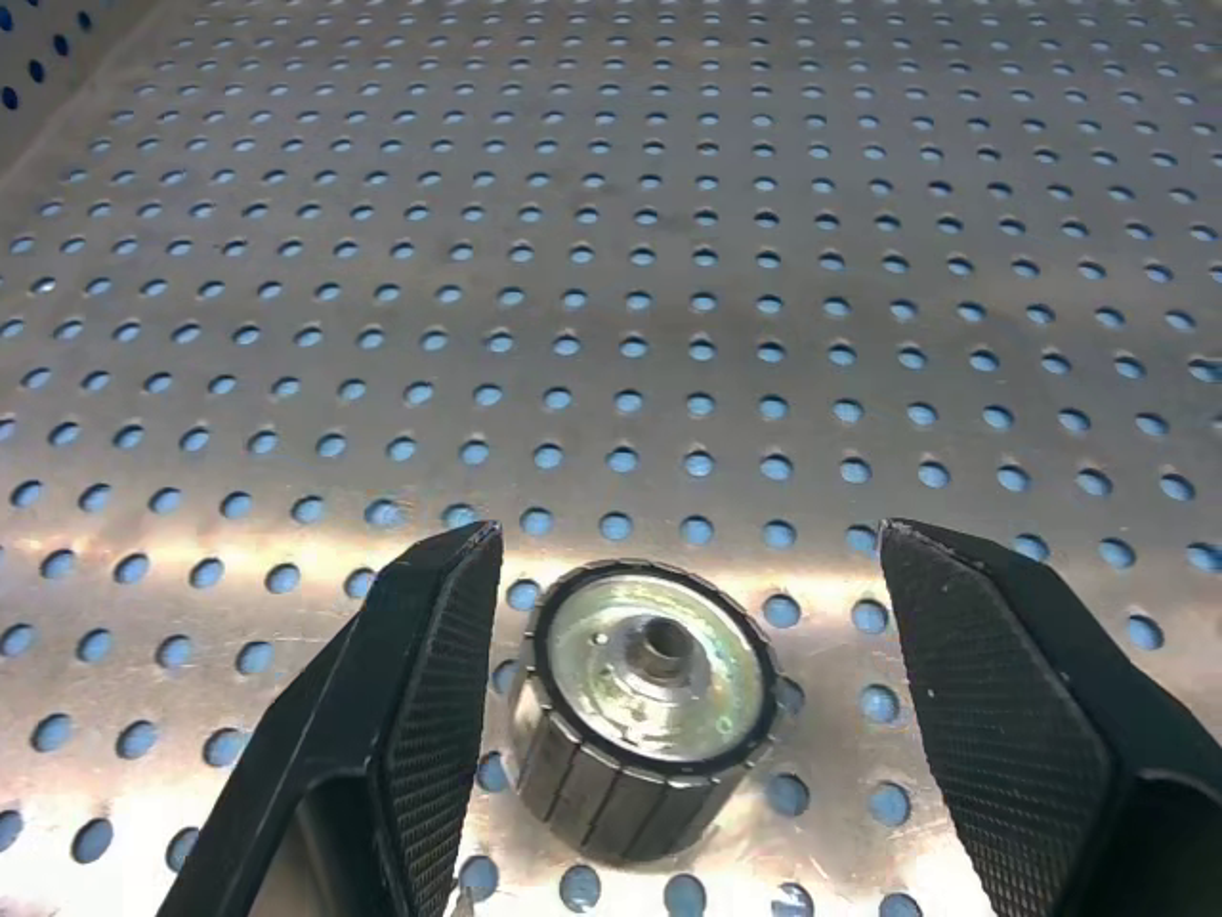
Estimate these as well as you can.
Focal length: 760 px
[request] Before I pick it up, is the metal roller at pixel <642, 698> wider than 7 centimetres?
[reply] No.
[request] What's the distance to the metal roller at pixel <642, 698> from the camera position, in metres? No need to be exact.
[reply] 0.10
